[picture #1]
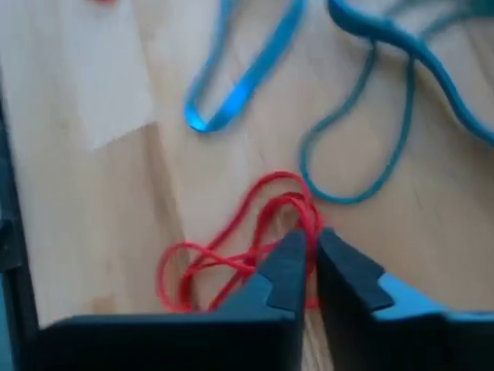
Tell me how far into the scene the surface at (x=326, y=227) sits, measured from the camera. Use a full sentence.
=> In this image, the depth of the surface at (x=326, y=227) is roughly 11.1 cm.
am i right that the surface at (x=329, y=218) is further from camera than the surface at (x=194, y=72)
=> no
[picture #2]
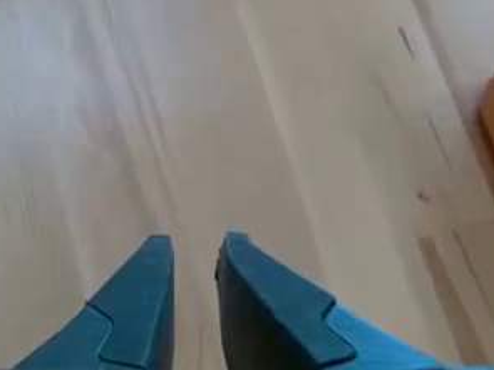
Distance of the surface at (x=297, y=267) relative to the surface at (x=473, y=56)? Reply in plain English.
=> Straight-line distance, the surface at (x=473, y=56) to the surface at (x=297, y=267): 13.8 cm.
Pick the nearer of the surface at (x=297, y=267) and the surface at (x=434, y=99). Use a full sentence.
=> Depth-wise, of the surface at (x=297, y=267) and the surface at (x=434, y=99), the nearer is the surface at (x=297, y=267).
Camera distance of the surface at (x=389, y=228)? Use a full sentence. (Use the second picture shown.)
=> The camera's distance to the surface at (x=389, y=228) comes out to 23.2 cm.
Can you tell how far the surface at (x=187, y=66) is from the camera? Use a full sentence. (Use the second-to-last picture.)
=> The camera's distance to the surface at (x=187, y=66) comes out to 14.9 cm.
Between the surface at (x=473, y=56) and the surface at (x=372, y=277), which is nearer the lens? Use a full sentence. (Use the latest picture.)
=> Comparing how far the surface at (x=372, y=277) and the surface at (x=473, y=56) are from the camera, the nearer is the surface at (x=372, y=277).
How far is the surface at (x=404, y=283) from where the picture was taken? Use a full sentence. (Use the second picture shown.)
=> The depth of the surface at (x=404, y=283) is 22.8 cm.
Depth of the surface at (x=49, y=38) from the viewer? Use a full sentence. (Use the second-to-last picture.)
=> The surface at (x=49, y=38) has a depth from the camera of 18.7 cm.
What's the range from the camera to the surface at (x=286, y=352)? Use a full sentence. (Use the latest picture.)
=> The depth of the surface at (x=286, y=352) is 7.0 cm.
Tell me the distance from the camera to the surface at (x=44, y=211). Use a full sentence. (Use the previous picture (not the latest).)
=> The camera is separated from the surface at (x=44, y=211) by 18.0 cm.
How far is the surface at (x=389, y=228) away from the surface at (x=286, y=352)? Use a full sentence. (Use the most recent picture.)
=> The distance separating the surface at (x=389, y=228) and the surface at (x=286, y=352) is roughly 17.0 cm.
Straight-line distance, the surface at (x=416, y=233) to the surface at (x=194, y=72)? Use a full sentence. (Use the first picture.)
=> The Euclidean distance from the surface at (x=416, y=233) to the surface at (x=194, y=72) measures 11.0 cm.
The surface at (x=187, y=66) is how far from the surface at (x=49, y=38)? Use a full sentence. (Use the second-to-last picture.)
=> Taking depth into account, the surface at (x=49, y=38) and the surface at (x=187, y=66) are 9.0 cm apart.
